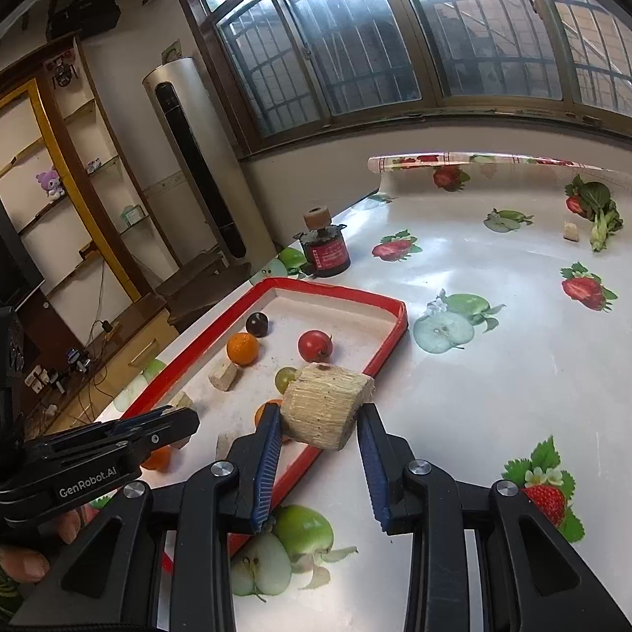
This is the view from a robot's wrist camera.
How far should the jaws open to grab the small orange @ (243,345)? I'd put it at 3.4 cm.
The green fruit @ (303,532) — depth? The green fruit @ (303,532) sits about 17.3 cm away.
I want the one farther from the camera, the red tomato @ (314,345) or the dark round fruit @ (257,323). The dark round fruit is more distant.
